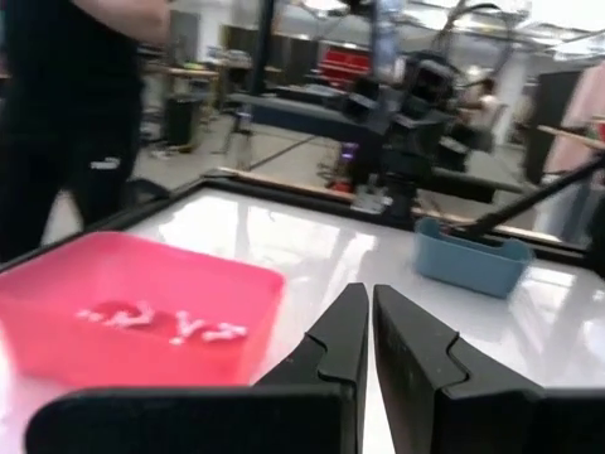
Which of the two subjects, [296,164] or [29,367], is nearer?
[29,367]

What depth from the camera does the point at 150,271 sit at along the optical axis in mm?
388

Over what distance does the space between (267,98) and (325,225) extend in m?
0.59

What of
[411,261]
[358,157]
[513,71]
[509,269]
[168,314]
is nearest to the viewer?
[168,314]

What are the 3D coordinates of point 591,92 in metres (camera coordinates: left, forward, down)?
(-2.517, 3.348, -1.171)

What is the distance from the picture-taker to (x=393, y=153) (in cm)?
68.7

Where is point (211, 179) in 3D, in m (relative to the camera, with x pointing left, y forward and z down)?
(0.169, 0.781, -0.088)

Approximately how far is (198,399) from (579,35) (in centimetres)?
475.9

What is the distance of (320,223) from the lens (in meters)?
0.69

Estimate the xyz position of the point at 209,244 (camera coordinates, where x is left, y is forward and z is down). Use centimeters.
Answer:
(12.2, 55.4, 2.3)

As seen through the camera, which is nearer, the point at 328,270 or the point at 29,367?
the point at 29,367

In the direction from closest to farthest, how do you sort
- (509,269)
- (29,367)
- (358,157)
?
(29,367) < (509,269) < (358,157)

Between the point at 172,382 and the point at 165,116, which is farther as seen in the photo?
the point at 165,116

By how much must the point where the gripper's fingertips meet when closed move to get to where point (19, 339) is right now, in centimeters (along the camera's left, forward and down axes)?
(20.8, 17.9, 5.6)

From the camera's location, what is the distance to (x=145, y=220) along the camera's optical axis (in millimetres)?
599

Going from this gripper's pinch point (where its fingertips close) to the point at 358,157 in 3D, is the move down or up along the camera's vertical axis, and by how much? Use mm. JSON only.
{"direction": "up", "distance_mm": 205}

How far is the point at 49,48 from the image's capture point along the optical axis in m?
0.84

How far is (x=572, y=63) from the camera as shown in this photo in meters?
3.72

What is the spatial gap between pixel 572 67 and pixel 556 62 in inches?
6.22

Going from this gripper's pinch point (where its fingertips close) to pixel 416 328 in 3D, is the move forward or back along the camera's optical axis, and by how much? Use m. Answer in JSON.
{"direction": "back", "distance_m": 0.031}

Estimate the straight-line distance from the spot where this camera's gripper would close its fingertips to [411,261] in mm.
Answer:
507

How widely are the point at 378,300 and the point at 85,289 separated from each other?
354 millimetres

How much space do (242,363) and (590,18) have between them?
4.66 m

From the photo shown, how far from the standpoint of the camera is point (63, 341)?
0.28 meters

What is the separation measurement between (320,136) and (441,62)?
1.839 feet

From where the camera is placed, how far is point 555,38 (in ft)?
12.04

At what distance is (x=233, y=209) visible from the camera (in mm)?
691
